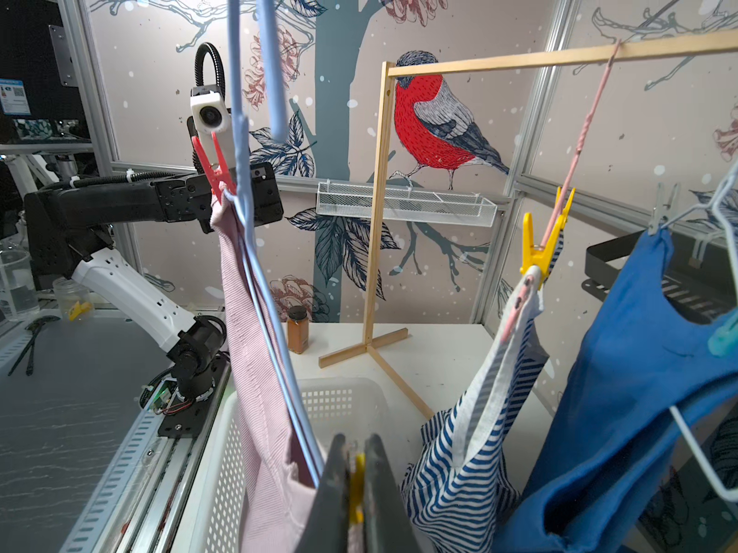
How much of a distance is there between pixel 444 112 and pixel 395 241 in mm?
332

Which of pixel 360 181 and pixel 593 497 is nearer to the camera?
pixel 593 497

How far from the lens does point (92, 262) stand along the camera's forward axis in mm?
479

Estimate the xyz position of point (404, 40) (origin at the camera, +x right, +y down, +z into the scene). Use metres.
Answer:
(0.080, -0.502, 0.707)

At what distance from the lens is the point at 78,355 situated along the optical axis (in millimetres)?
670

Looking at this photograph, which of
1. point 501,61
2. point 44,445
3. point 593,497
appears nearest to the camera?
point 593,497

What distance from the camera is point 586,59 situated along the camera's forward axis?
323 mm

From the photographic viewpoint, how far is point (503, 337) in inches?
10.08

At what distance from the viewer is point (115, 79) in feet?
2.13

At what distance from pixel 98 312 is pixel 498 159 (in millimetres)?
1151

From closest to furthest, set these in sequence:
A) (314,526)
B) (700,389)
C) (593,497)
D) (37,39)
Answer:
(314,526) < (700,389) < (593,497) < (37,39)

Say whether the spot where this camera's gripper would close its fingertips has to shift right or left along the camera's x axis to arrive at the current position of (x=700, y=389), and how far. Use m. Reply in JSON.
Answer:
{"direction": "right", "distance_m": 0.209}

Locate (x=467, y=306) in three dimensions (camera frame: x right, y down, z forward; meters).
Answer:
(0.321, 0.091, 1.035)

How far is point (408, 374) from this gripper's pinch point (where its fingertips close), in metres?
0.69

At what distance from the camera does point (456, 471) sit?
30.2cm

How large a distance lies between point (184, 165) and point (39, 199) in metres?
0.35

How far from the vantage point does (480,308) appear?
1026 millimetres

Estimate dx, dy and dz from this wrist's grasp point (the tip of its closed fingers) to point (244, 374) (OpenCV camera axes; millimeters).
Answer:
(-98, 25, 154)

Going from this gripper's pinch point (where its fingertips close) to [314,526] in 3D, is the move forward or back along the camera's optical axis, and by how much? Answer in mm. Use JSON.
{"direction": "back", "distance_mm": 32}

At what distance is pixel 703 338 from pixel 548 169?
674 mm

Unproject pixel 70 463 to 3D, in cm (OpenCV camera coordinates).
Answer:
(-48.3, 28.2, 47.9)

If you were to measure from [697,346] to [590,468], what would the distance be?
12.0 cm

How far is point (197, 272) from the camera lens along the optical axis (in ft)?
2.81

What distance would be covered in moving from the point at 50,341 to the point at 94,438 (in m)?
0.35

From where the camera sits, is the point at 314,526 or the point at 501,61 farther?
the point at 501,61

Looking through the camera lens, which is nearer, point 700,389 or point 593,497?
point 700,389

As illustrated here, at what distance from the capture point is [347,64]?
2.326 ft
